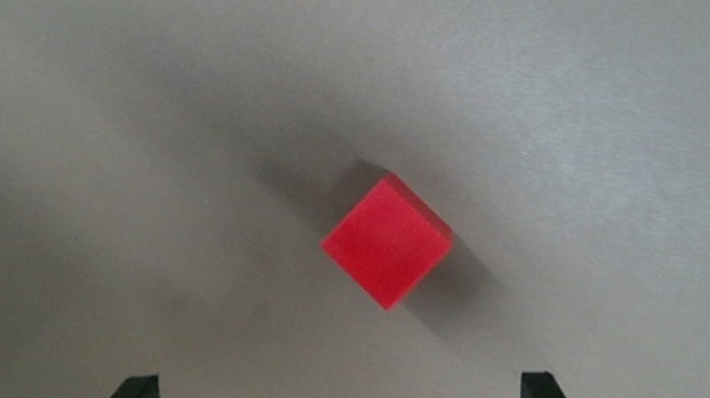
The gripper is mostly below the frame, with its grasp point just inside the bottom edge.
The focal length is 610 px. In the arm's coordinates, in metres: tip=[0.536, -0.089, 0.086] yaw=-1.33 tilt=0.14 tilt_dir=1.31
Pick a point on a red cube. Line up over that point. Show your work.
Red cube: pixel (389, 242)
Spot straight below the gripper: (383, 289)
Gap right in the picture ≈ 0.006 m
Gap up in the picture ≈ 0.026 m
Picture right, in the arm's axes = (cos(yaw), sin(yaw)) = (cos(-1.33), sin(-1.33)) = (0.238, -0.971)
Picture up, in the arm's axes = (-sin(yaw), cos(yaw)) = (0.971, 0.238)
Move = gap right × picture right + gap up × picture up = 0.006 × (0.238, -0.971) + 0.026 × (0.971, 0.238) = (0.027, 0.000) m
New position = tip + move = (0.536, -0.089) + (0.027, 0.000) = (0.563, -0.089) m
Length of the move = √(0.027² + 0.000²) = 0.027 m
Lined up already (within 0.02 m)? 0.027 ≥ 0.02, so no
